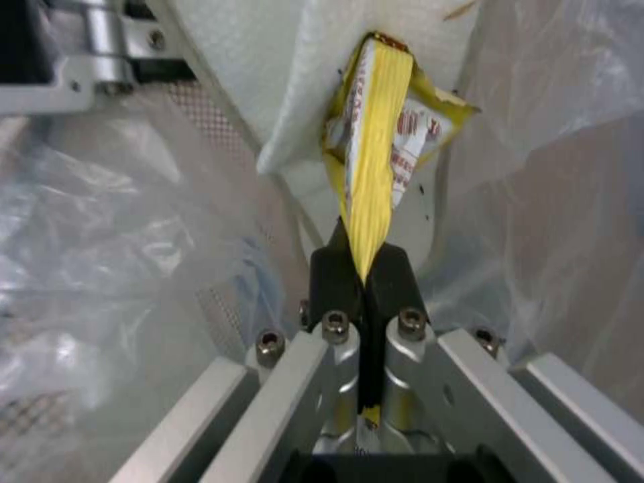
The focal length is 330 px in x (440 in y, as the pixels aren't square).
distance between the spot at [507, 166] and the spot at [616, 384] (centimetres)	20.7
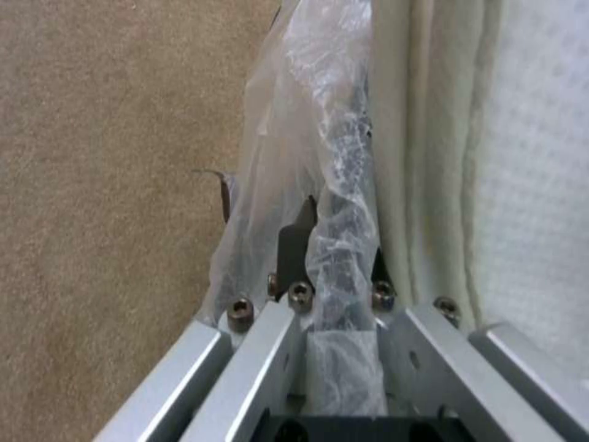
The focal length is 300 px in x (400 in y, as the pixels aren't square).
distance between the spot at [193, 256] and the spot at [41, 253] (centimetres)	14.0
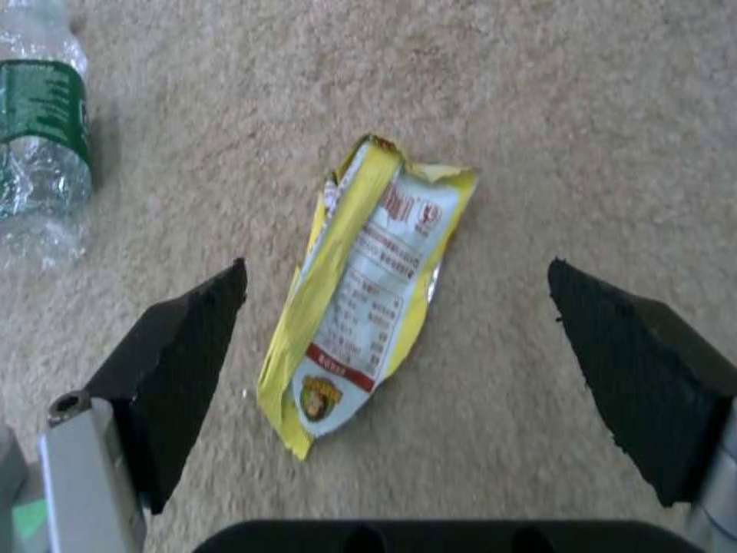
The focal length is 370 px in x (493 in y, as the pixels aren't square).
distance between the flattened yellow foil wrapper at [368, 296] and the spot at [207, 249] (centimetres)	10.5
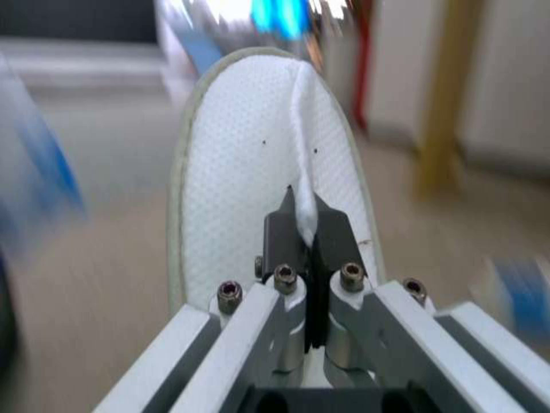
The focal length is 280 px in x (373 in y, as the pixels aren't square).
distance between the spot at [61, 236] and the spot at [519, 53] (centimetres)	168.8
